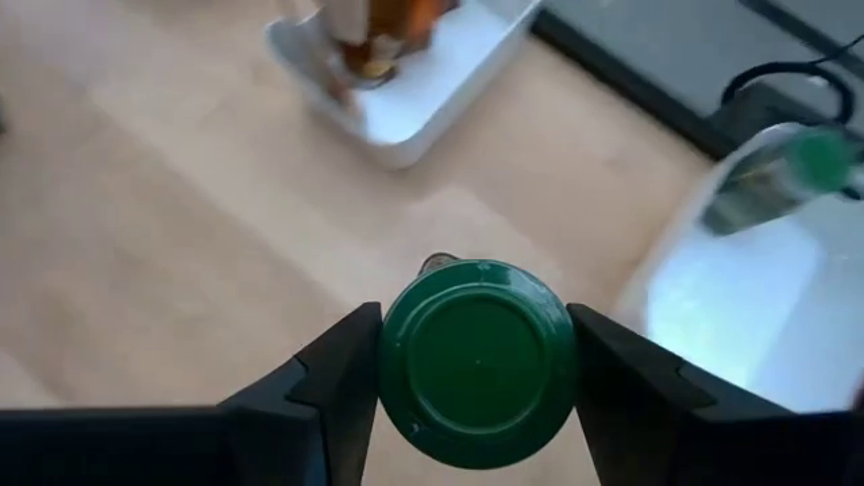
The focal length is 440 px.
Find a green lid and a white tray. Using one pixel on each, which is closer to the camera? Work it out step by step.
Green lid: pixel (817, 153), depth ≈ 27.9 cm
White tray: pixel (409, 110), depth ≈ 39.4 cm
Depths: 27.9 < 39.4
Answer: green lid
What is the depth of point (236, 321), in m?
0.36
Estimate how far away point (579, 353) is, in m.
0.09
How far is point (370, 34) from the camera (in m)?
0.34
